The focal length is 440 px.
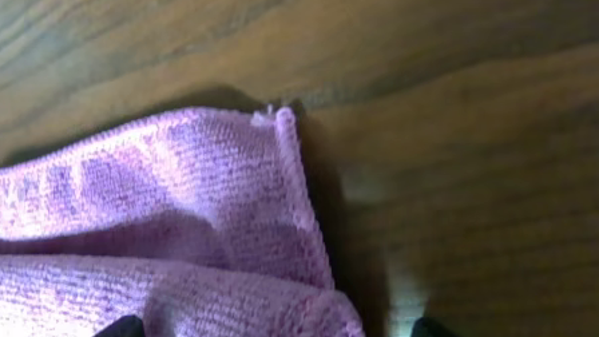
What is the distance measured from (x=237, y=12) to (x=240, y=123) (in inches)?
1.12

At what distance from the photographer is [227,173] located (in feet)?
0.366

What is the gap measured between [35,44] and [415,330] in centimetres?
15.6

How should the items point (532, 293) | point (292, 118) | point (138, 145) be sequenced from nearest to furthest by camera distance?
point (532, 293) → point (292, 118) → point (138, 145)

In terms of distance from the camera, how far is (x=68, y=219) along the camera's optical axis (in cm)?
14.5

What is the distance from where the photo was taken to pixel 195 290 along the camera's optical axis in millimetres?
99

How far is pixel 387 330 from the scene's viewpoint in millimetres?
99

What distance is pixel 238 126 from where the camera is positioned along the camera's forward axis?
11.1 centimetres

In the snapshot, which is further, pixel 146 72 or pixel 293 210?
pixel 146 72

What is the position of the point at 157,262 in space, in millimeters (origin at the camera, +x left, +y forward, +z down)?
(39, 115, 26)

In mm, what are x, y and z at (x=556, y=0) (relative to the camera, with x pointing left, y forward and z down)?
(-46, 81, -30)

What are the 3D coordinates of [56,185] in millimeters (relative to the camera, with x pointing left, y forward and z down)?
(85, 146, 6)

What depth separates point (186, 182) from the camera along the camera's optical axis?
119 millimetres

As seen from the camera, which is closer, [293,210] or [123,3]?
[293,210]

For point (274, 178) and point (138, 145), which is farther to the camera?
point (138, 145)

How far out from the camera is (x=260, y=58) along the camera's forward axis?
110 mm

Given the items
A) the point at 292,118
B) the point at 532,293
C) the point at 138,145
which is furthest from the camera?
the point at 138,145

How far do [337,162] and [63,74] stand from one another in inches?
4.14

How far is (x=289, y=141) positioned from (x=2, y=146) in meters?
0.133

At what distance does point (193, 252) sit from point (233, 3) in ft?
0.222

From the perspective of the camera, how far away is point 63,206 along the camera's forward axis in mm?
145

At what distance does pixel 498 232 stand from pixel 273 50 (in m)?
0.065

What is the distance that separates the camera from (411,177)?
0.311 ft
